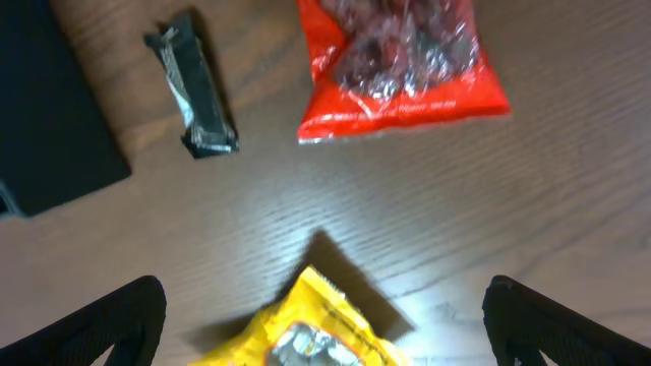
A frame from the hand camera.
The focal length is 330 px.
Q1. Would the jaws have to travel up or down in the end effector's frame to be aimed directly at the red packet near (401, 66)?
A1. It's up in the gripper's frame.

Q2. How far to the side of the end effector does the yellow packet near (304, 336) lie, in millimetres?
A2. My estimate is 12 mm to the left.

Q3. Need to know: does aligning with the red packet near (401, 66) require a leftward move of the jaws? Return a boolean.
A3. false

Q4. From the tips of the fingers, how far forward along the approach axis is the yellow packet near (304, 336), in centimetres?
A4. About 8.6 cm.

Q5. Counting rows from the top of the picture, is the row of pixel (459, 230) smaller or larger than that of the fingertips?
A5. The row number is smaller for pixel (459, 230).

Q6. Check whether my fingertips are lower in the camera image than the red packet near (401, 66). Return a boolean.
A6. True.

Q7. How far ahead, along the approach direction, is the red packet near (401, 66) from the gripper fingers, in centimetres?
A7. Looks like 9.7 cm.

